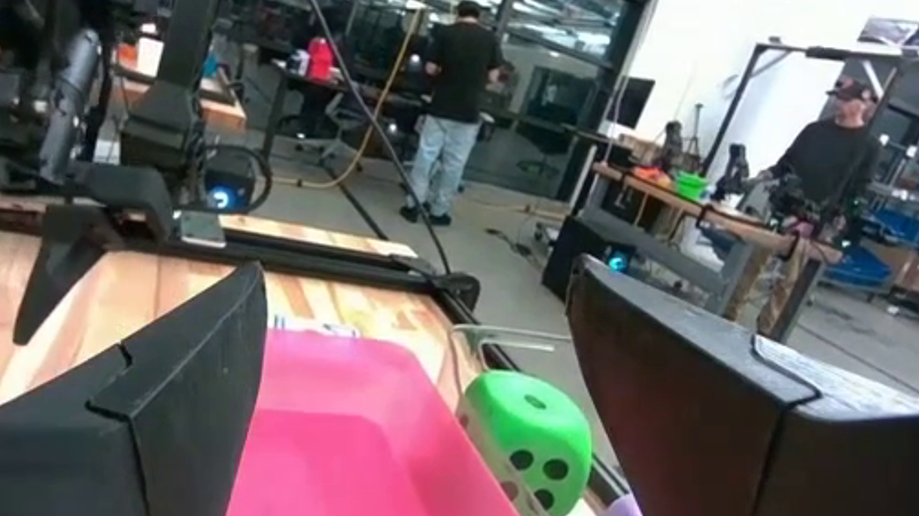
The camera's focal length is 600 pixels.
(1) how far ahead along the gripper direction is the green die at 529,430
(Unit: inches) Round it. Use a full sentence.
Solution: The remaining forward travel before the fingers are even with the green die at 529,430 is 9 in.
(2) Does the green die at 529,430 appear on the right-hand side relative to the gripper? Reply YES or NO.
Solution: YES
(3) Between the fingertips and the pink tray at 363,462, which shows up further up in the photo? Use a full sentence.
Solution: The fingertips are further up in the photo.
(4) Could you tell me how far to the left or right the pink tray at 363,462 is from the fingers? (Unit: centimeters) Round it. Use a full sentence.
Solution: The left/right gap between the gripper fingers and the pink tray at 363,462 measures 2 cm to the left.
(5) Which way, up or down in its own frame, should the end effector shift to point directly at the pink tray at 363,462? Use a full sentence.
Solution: In the gripper's frame, pointing straight at the pink tray at 363,462 requires the gripper to move down.
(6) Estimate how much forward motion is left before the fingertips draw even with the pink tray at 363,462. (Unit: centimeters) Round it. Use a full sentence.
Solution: In the gripper's forward direction, the gap from the tips to the pink tray at 363,462 measures 24 cm.
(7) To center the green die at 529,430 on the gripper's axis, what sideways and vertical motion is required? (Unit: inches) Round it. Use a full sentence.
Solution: The sideways and vertical offset from the gripper's axis to the green die at 529,430 is 4 in to the right and 9 in down.
